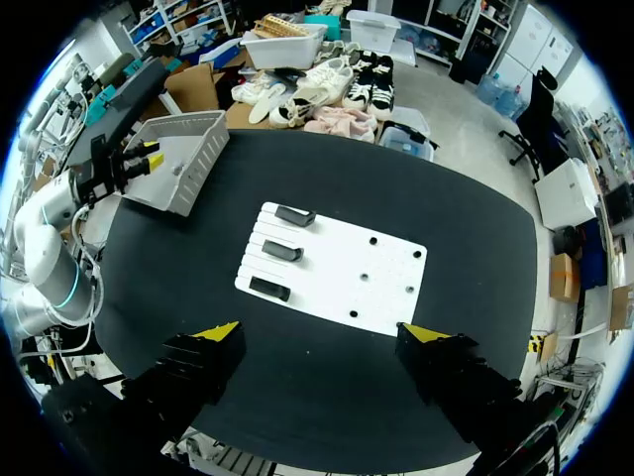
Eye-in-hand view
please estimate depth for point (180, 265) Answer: 35 cm, roughly.
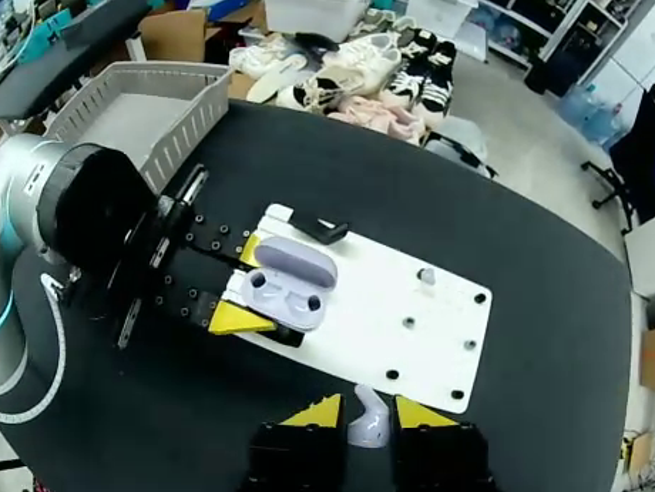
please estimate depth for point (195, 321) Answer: 16 cm, roughly.
